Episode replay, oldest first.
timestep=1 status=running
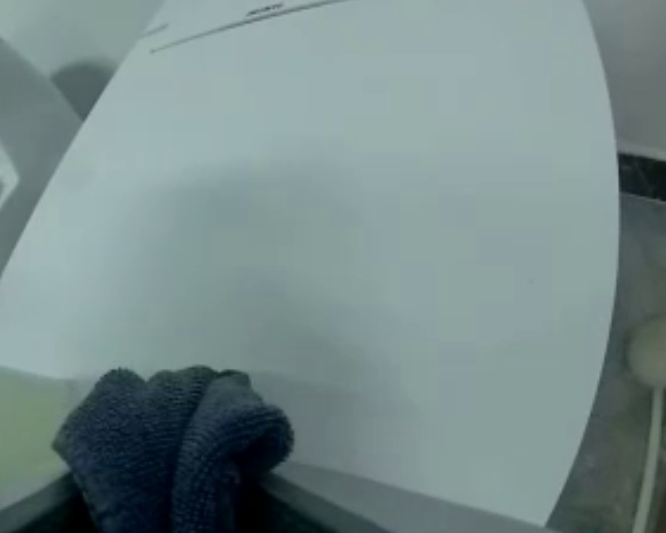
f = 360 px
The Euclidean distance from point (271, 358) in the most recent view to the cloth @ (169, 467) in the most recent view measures 2.6 in.
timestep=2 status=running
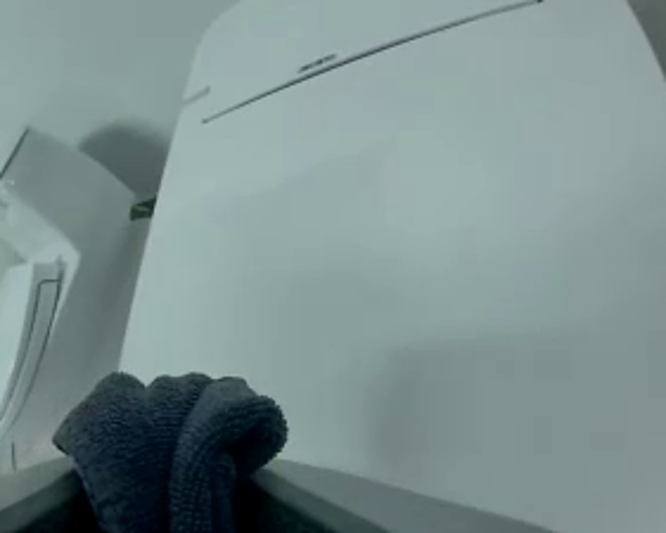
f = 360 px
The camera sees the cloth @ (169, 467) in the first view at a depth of 2.9 in.
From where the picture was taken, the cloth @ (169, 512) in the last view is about 2.6 in away.
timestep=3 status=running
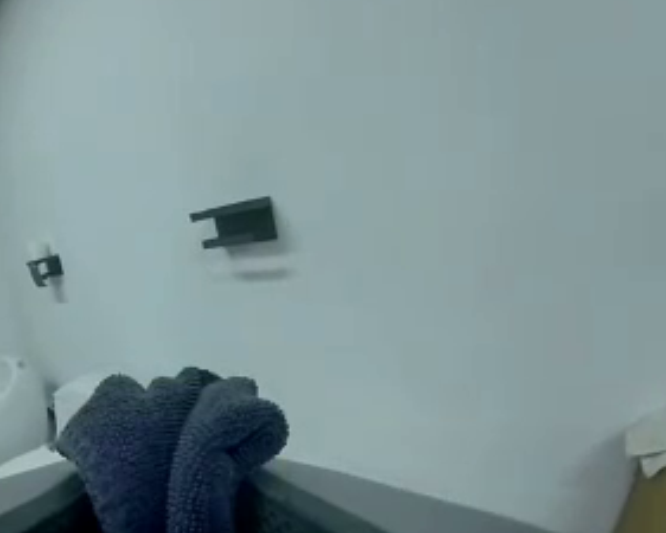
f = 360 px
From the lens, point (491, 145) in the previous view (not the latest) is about 7.6 in away.
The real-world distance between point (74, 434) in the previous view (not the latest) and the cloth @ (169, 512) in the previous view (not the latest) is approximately 1.2 in.
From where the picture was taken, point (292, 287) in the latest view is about 32.5 in away.
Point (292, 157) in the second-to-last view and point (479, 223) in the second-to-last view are 5.4 in apart.
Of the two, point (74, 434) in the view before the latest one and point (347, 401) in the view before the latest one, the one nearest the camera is point (74, 434) in the view before the latest one.
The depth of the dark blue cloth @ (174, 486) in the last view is 2.7 in.
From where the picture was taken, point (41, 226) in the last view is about 50.0 in away.
